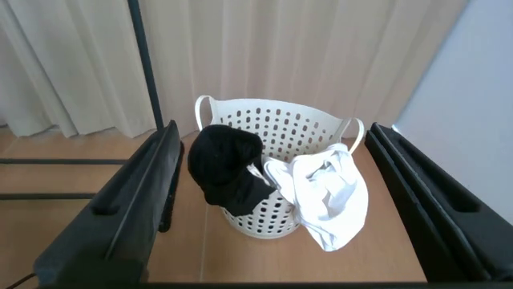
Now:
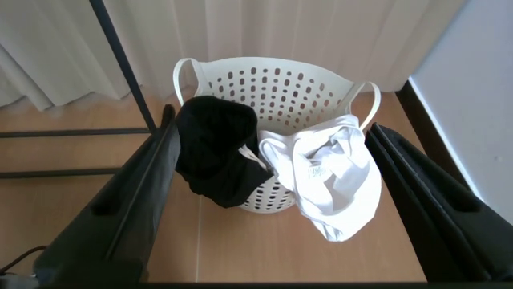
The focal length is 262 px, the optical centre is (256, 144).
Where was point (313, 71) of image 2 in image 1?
[308, 112]
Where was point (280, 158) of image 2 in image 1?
[282, 174]
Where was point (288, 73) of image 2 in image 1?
[288, 113]
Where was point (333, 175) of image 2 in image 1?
[328, 192]
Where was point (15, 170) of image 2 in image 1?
[35, 192]
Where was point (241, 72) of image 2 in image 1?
[248, 111]
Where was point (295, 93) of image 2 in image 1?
[293, 131]
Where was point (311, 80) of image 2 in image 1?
[307, 120]
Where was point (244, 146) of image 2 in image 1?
[252, 164]
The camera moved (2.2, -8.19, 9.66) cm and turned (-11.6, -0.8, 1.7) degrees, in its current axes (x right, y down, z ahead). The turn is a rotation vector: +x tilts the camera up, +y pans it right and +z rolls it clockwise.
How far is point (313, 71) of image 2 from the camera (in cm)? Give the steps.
In image 1: (308, 112)
Lens distortion: small
With the camera's turn undone = (308, 112) rotated by (11.6, 0.8, -1.7) degrees = (313, 54)
Parallax in y = 54 - 71 = -17 px
Pixels from centre = 54 - 144 = -90 px
Depth = (focal length * move down - pixels from centre * move ahead) / parallax = (262 * (-8.19) - (-90) * 9.66) / (-17) = (-2145.78 - (-869.4)) / (-17) = -1276.38 / (-17) = 75.1 cm
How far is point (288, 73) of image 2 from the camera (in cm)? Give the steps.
In image 1: (288, 113)
Lens distortion: small
With the camera's turn undone = (288, 113) rotated by (11.6, 0.8, -1.7) degrees = (292, 56)
Parallax in y = 56 - 73 = -17 px
Pixels from centre = 56 - 144 = -88 px
Depth = (focal length * move down - pixels from centre * move ahead) / parallax = (262 * (-8.19) - (-88) * 9.66) / (-17) = (-2145.78 - (-850.08)) / (-17) = -1295.7 / (-17) = 76.2 cm
